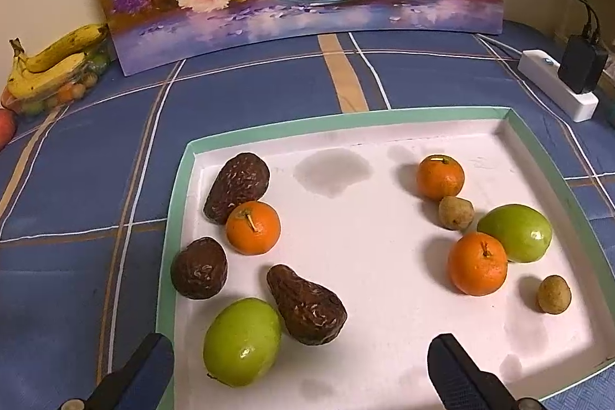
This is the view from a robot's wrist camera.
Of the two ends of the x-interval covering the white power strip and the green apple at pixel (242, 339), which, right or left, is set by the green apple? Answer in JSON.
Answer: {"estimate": "left"}
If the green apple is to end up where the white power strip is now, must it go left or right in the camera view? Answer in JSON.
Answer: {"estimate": "right"}
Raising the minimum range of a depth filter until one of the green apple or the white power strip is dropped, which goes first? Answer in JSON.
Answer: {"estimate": "the green apple"}
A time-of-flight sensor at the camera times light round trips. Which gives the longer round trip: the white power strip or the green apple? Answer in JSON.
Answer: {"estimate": "the white power strip"}
